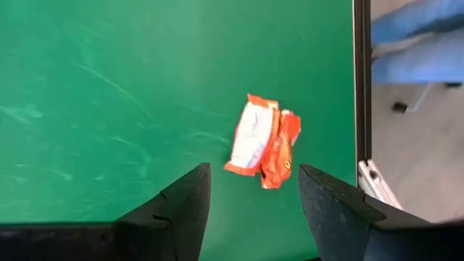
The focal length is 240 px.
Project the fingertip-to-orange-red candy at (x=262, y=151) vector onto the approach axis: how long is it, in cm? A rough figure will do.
11

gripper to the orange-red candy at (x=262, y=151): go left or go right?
right

